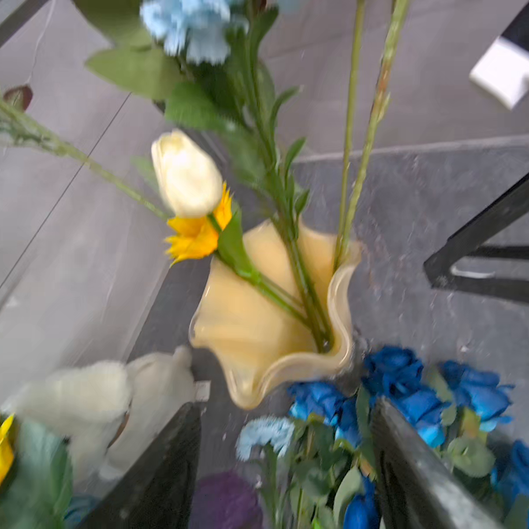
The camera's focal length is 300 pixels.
**Question:** Estimate the distance between the fingertips and the dark-blue flower near (480, 393). Tell me briefly.
**Answer:** 28.4 centimeters from the fingertips.

**Question:** The pale blue carnation near (266, 430) - right of the hand or not? Return a boolean.
**Answer:** false

**Question:** Please report the distance between the lens and the pale blue carnation near (266, 430). Tell me briefly.
**Answer:** Depth: 35.2 centimeters.

